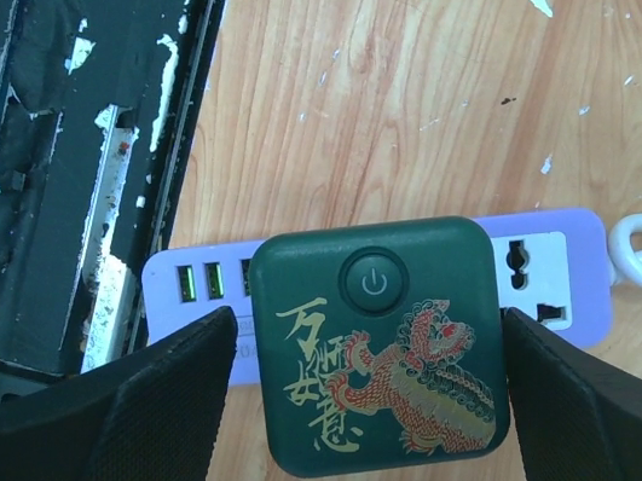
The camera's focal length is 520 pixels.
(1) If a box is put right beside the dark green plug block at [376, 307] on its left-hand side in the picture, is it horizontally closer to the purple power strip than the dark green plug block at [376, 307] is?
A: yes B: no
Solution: A
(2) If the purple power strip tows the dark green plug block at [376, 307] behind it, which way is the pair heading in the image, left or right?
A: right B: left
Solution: B
